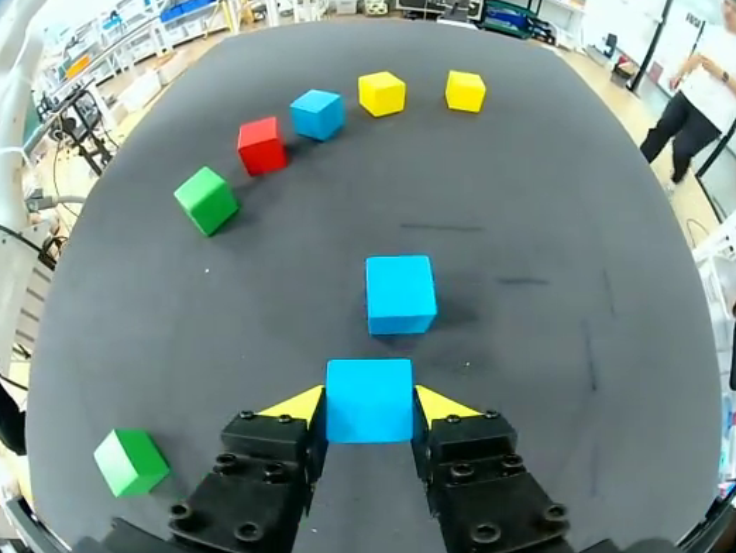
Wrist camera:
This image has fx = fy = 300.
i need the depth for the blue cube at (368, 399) It's roughly 9.4 centimetres from the lens.
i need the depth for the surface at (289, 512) It's roughly 5.0 centimetres from the lens.
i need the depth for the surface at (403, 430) It's roughly 9.0 centimetres from the lens.
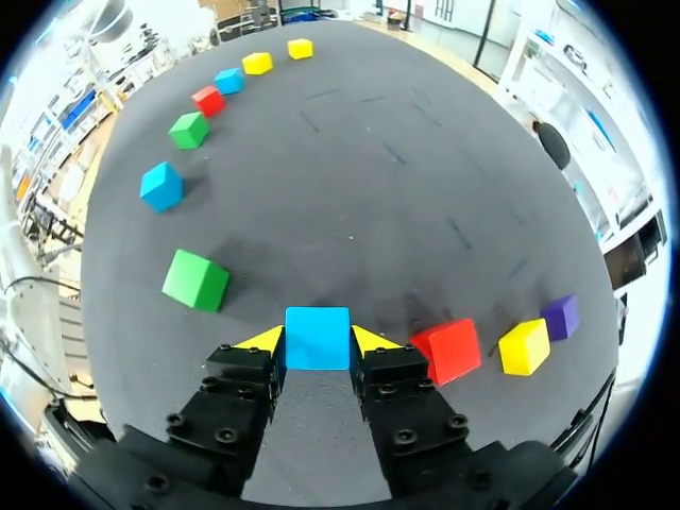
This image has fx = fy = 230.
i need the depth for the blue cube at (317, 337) It's roughly 9.8 centimetres from the lens.
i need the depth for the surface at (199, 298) It's roughly 11.4 centimetres from the lens.
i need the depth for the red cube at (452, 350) It's roughly 9.5 centimetres from the lens.
